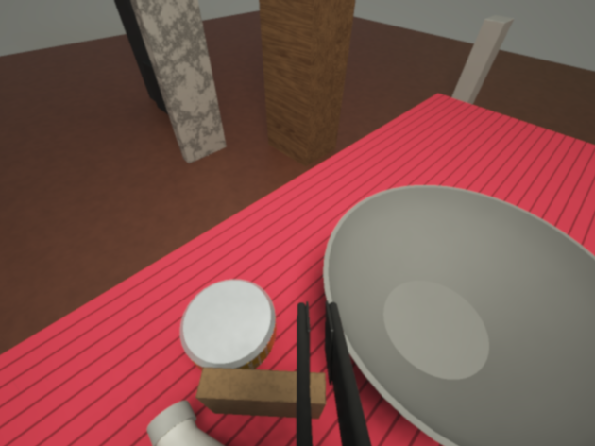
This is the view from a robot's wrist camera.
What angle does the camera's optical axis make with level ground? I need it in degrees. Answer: about 47°
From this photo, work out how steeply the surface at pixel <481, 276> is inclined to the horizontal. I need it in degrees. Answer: about 46°
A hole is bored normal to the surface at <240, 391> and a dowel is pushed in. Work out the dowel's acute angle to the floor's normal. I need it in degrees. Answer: about 0°
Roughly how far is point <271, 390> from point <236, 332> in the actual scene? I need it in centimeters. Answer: about 6.7 centimetres
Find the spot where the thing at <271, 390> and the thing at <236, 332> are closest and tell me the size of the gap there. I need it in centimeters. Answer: about 0.6 centimetres
